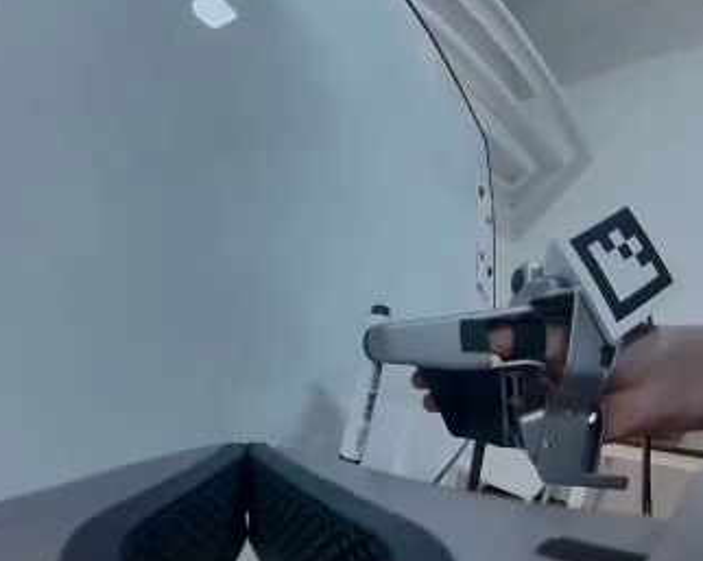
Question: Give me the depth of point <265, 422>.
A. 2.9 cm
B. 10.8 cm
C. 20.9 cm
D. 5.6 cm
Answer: C.

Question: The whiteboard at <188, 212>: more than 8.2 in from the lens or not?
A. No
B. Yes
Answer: A.

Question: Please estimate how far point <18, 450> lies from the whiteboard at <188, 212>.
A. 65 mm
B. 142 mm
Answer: B.

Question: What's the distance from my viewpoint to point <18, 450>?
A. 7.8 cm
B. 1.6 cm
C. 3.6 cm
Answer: A.

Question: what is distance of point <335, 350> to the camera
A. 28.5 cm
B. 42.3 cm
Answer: A.

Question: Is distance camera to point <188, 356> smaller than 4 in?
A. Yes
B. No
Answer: B.

